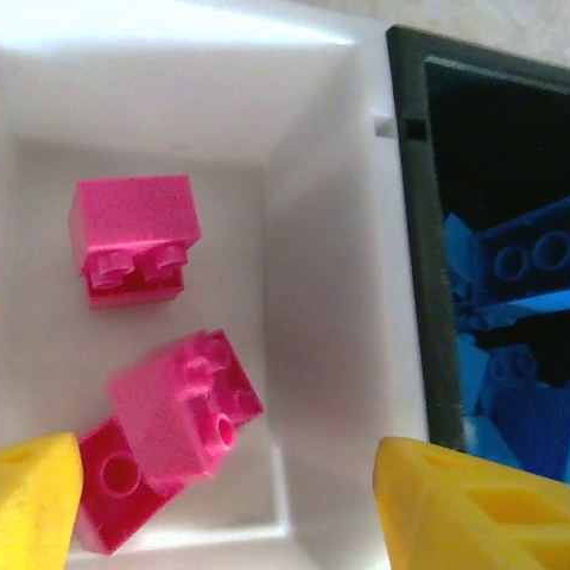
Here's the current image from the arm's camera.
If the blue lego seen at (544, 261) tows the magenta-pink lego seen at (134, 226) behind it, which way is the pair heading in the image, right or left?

right

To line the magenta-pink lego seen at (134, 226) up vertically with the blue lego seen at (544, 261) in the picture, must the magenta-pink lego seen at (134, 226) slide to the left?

no

